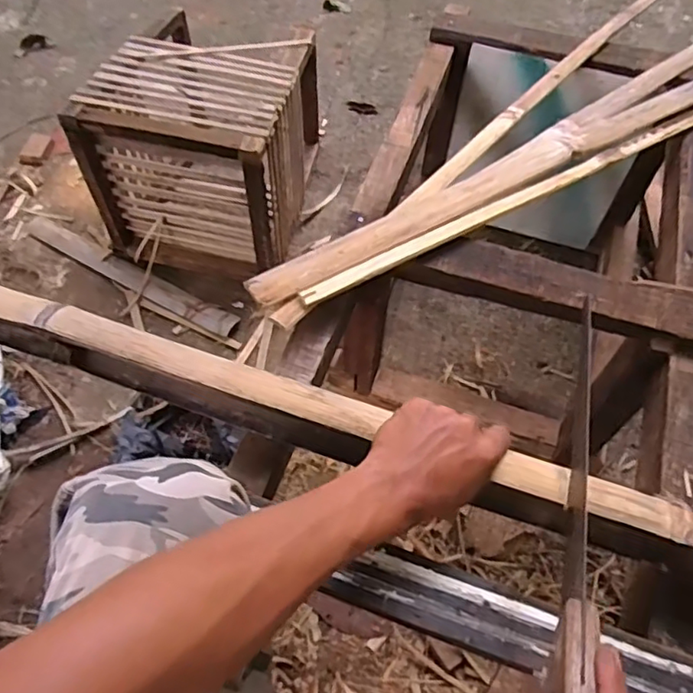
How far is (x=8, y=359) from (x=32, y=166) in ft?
1.612

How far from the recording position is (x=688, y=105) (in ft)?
2.542

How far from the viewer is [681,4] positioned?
1.503m

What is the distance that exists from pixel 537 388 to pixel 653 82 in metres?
0.473

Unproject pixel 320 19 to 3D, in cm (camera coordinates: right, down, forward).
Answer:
(-6.8, -83.7, 153.1)

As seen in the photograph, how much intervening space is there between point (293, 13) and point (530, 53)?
0.920m

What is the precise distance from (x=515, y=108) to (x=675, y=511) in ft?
1.702

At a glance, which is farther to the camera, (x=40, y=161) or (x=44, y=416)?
(x=40, y=161)

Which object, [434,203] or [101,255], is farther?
[101,255]

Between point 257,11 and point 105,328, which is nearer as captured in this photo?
point 105,328

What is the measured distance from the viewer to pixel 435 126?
1005mm

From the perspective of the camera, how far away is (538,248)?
112.4 cm

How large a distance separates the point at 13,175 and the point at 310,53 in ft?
2.195

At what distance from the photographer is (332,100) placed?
136.0 cm

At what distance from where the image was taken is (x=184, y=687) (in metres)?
0.273

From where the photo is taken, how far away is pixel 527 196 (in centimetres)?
68.0

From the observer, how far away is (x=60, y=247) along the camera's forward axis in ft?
3.636

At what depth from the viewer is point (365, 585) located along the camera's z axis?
475 millimetres

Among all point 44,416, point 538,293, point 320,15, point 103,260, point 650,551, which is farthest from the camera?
point 320,15

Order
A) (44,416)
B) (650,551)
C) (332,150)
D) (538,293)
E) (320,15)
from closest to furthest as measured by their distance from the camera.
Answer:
(650,551) → (538,293) → (44,416) → (332,150) → (320,15)

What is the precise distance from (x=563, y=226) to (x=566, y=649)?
0.855m

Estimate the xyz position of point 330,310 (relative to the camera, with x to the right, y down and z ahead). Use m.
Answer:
(-0.016, -0.037, 0.630)

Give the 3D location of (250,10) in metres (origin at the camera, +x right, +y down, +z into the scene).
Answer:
(-0.249, -0.873, 1.549)
